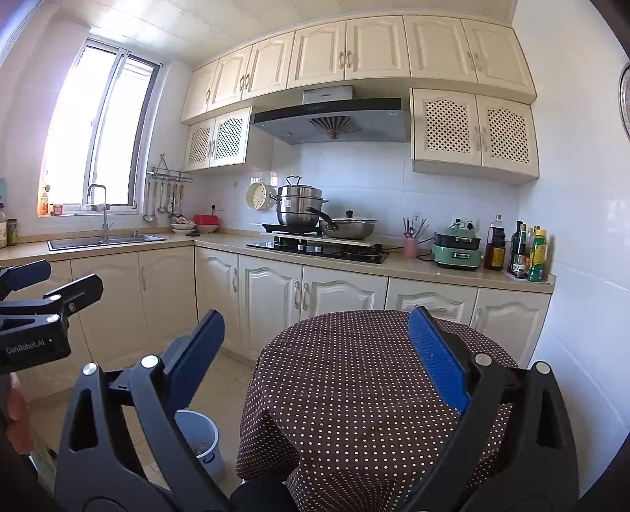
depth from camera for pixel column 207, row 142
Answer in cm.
170.9 cm from the camera.
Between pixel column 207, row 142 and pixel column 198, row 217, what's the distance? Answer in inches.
It comes to 25.2 in.
